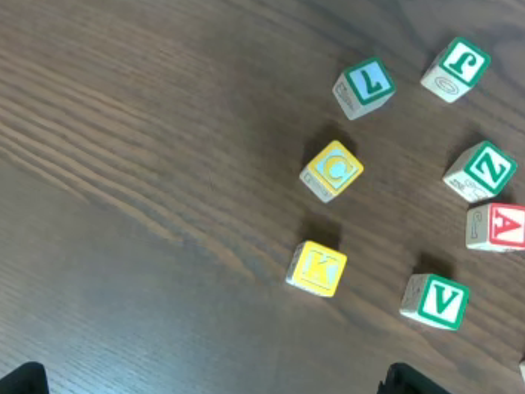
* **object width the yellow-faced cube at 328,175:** 1.5 inches
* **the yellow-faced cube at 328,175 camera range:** 13.2 inches
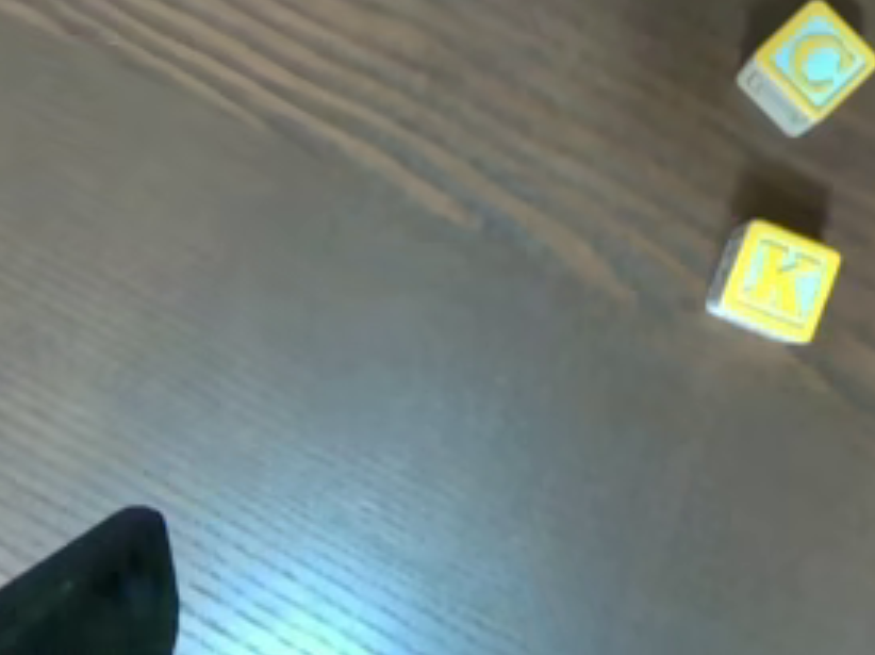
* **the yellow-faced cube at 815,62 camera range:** 12.9 inches
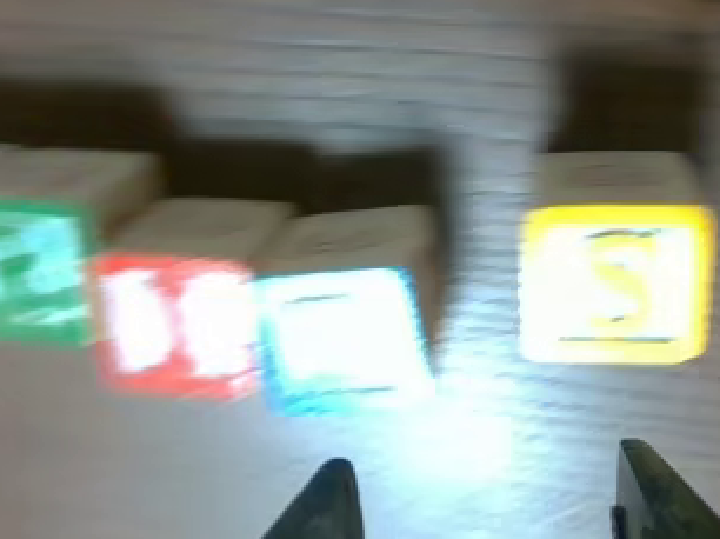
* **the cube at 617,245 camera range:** 5.0 inches
